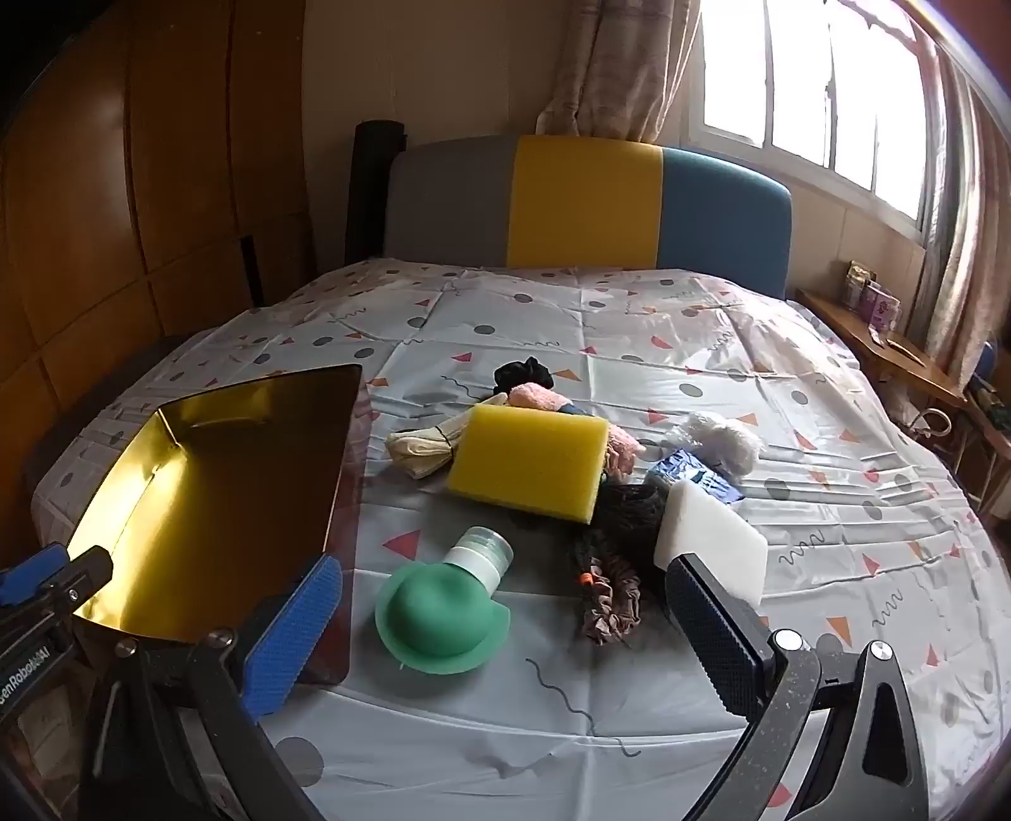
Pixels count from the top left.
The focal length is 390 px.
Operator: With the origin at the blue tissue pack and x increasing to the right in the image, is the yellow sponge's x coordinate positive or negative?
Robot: negative
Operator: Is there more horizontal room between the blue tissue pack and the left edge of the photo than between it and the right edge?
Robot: yes
